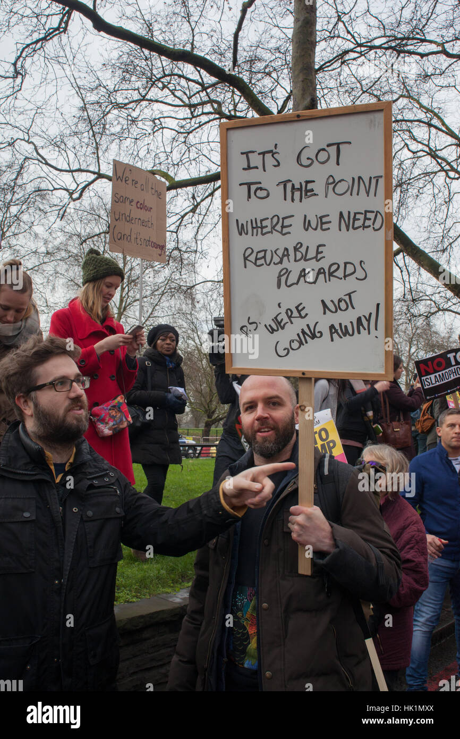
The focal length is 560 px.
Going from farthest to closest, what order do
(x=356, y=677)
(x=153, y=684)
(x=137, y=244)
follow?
1. (x=137, y=244)
2. (x=153, y=684)
3. (x=356, y=677)

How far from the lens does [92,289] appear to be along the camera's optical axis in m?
3.58

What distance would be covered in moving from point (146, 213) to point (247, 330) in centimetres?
257

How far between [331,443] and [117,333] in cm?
158

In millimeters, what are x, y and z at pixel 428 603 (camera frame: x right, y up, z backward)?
(1318, -1547, -3729)

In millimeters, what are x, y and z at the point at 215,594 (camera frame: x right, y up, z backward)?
(-52, -807, -2020)

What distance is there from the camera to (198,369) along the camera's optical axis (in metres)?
34.4

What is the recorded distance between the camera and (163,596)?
11.7 ft

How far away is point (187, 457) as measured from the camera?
70.8ft

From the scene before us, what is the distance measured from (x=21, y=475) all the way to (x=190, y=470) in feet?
34.0

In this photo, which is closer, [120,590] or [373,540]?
[373,540]

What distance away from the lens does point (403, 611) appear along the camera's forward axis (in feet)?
9.96

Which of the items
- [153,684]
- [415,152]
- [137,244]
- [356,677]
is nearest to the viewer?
[356,677]

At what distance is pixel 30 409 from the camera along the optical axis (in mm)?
2197

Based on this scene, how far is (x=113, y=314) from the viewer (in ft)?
12.9

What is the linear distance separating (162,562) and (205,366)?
3044 centimetres

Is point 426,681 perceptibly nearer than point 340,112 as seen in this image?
No

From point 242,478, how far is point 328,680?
679 millimetres

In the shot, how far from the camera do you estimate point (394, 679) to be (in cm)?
301

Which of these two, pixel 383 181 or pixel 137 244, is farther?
pixel 137 244

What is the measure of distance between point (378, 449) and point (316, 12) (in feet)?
15.6

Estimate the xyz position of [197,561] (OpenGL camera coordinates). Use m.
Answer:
(-0.13, -0.77, -2.25)

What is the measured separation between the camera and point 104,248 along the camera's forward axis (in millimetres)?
15680
